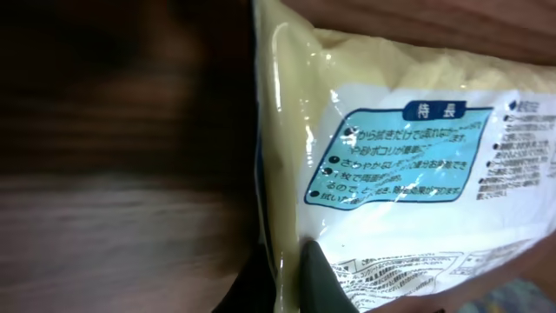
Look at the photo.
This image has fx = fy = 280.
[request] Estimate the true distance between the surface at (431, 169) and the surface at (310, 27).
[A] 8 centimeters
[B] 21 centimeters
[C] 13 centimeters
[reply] A
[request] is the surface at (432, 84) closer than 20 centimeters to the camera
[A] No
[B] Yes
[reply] B
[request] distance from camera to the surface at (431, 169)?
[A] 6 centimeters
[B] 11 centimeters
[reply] B
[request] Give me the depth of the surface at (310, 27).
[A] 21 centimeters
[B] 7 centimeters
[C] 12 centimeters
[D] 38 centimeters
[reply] B
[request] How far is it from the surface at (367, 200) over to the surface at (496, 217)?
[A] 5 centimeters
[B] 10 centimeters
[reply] B
